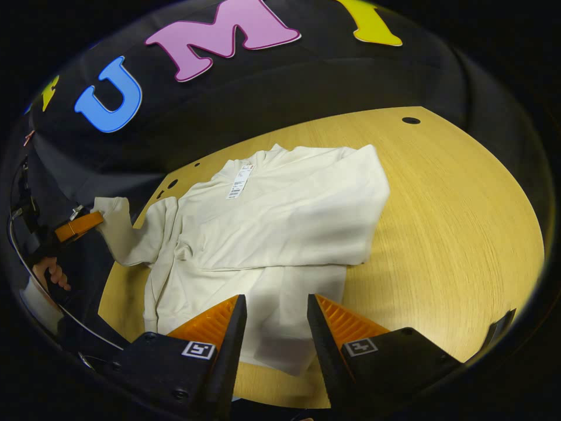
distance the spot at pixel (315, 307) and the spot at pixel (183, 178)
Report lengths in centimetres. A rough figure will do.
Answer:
About 71 centimetres apart.
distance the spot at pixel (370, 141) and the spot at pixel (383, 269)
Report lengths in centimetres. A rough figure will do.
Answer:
About 33 centimetres apart.
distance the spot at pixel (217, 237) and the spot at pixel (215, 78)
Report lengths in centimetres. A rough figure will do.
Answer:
About 51 centimetres apart.
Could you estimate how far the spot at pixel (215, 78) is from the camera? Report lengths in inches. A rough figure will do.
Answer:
Looks like 15 inches.
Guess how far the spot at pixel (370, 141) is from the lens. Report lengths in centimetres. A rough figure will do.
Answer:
I'd estimate 37 centimetres.
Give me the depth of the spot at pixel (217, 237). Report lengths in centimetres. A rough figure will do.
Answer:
Its depth is about 33 centimetres.
